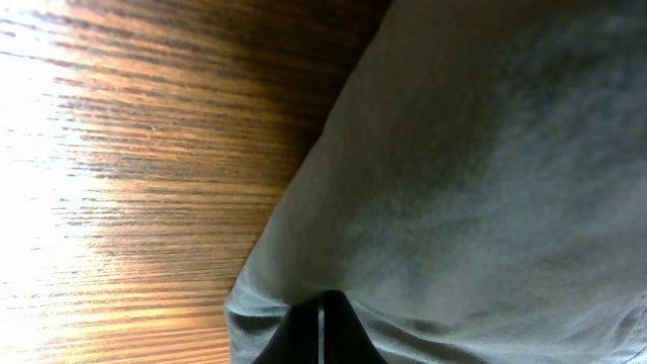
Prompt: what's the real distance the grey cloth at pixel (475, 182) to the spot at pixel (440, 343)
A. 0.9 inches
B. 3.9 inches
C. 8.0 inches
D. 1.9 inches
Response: B

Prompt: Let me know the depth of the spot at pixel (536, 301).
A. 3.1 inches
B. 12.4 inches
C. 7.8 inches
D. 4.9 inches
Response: D

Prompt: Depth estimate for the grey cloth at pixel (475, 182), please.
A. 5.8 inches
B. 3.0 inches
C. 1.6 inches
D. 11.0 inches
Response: B

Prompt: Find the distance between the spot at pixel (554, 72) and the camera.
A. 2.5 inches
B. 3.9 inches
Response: A

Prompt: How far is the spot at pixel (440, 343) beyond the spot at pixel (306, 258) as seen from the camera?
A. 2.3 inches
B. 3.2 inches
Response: A

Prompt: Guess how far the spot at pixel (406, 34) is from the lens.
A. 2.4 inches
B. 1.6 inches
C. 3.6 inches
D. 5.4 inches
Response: A

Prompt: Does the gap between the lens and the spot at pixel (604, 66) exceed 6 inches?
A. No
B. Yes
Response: A

